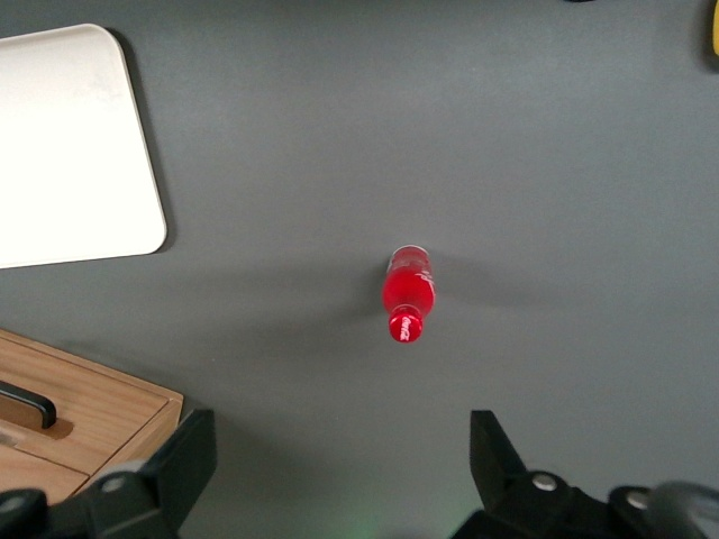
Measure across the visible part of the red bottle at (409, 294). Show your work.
True size ~ 4.9 cm
Edges: (382, 294), (434, 294)
Size in the image = 434 - 382 = 52 px
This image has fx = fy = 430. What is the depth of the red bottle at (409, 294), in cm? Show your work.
Distance from the camera = focal length * true size / size in the image = 430 * 4.9 / 52 = 40.5 cm
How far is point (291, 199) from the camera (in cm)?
52.6
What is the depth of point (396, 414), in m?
0.596
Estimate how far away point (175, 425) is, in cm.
62.2
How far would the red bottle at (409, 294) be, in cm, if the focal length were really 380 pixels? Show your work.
Distance from the camera = focal length * true size / size in the image = 380 * 4.9 / 52 = 35.8 cm
